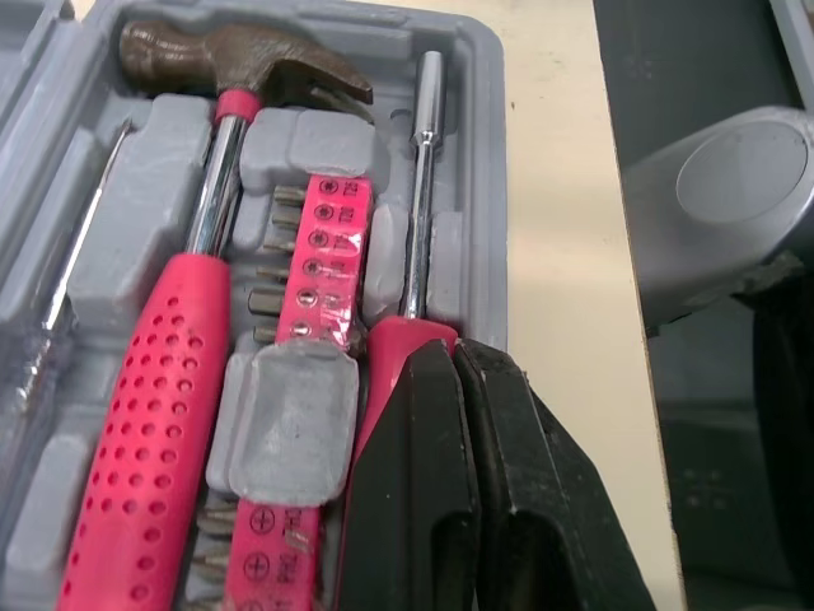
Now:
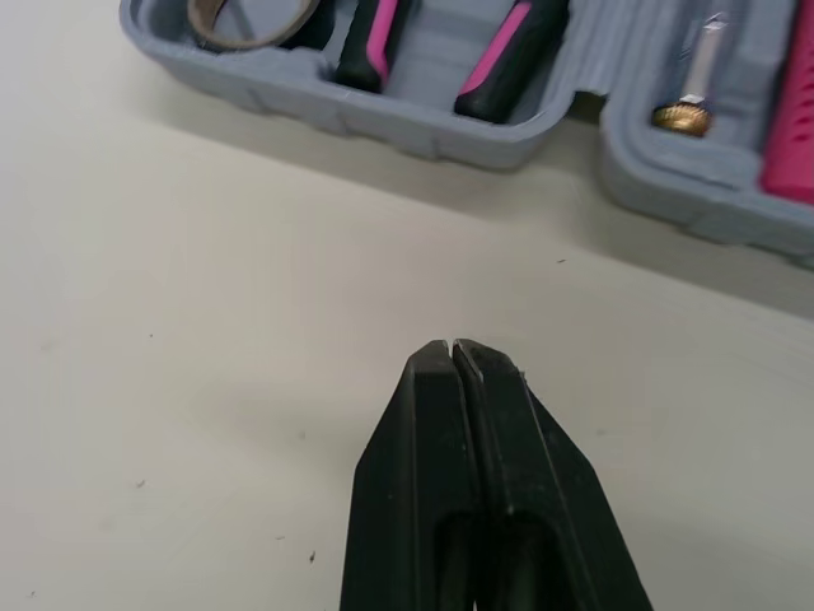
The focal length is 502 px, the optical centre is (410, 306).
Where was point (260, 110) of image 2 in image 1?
out of view
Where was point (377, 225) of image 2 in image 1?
out of view
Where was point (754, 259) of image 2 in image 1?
out of view
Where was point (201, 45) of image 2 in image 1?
out of view
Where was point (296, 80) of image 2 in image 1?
out of view
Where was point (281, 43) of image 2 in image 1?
out of view
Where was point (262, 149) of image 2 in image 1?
out of view
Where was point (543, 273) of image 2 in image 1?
out of view
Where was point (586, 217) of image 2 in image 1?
out of view
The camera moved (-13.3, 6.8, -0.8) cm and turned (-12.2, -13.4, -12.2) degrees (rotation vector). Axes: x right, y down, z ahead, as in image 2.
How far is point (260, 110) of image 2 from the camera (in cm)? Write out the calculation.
Same point in image 1: out of view, so can't triangulate
Depth ≈ 14.1 cm
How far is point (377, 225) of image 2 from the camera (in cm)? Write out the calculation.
Same point in image 1: out of view, so can't triangulate
Depth ≈ 13.6 cm
